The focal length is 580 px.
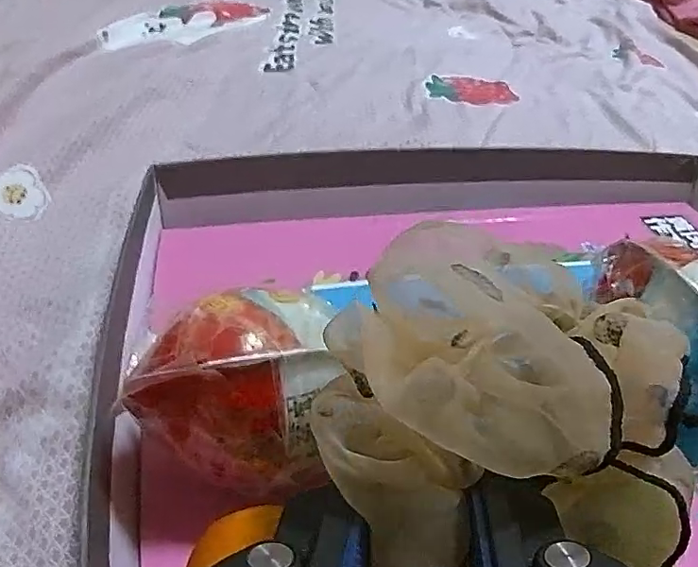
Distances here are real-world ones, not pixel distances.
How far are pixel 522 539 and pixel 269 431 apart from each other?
0.07 m

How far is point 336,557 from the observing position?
80mm

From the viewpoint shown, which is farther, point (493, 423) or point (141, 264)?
point (141, 264)

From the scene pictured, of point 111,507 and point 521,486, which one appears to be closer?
point 521,486

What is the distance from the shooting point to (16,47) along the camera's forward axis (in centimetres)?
41.7

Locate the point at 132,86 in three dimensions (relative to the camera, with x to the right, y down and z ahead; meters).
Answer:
(-0.149, -0.132, 0.362)

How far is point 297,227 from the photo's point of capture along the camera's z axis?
0.26m

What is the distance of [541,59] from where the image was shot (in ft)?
1.65

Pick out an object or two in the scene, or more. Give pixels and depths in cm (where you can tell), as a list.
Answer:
- pink floor (308, 241): 24.8 cm
- beige mesh drawstring pouch (489, 363)

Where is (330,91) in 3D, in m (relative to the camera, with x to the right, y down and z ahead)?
(-0.015, -0.131, 0.385)

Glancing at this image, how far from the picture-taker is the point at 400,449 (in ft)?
0.30

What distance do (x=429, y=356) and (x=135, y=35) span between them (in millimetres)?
458

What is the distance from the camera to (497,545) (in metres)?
0.08

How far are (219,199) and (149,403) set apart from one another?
0.15m

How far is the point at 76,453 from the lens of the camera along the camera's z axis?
0.522 ft

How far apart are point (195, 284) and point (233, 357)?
0.350 ft

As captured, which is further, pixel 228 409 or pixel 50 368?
pixel 50 368

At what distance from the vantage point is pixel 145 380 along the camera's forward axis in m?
0.12
